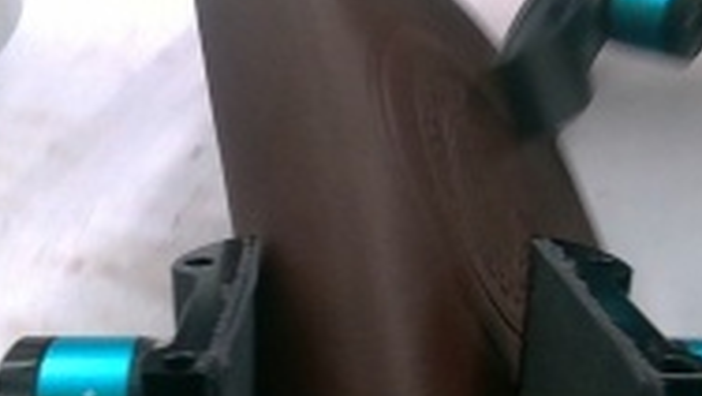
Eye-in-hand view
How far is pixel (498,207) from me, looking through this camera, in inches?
5.2 in
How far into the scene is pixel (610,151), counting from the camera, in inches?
9.6 in
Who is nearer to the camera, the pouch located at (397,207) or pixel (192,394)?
pixel (192,394)
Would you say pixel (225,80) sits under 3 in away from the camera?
no
